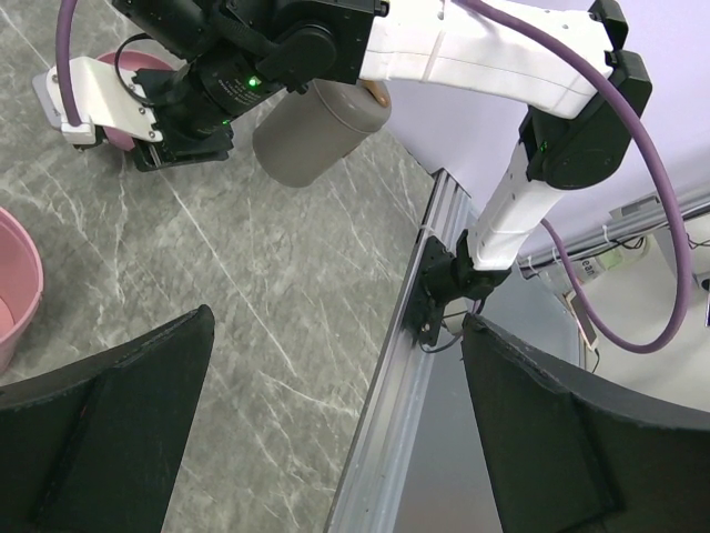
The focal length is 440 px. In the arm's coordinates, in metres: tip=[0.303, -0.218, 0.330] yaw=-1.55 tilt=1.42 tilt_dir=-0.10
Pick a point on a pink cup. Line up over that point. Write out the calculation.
Pink cup: pixel (20, 265)
Going straight down, the gripper lands at: (117, 424)
Error right in the picture ~ -0.100 m
Error up in the picture ~ 0.063 m
Picture right, in the arm's axes = (cos(yaw), sin(yaw)) = (cos(-1.55), sin(-1.55)) = (0.021, -1.000)
Picture up, in the arm's axes = (-sin(yaw), cos(yaw)) = (1.000, 0.021)
Move = error right * picture right + error up * picture up = -0.100 * (0.021, -1.000) + 0.063 * (1.000, 0.021) = (0.061, 0.101) m
Target = tip + move = (0.303, -0.218) + (0.061, 0.101) = (0.364, -0.117) m
Distance to move = sqrt(0.061**2 + 0.101**2) = 0.118 m
Lined up already (within 0.02 m)? 0.118 >= 0.02, so no
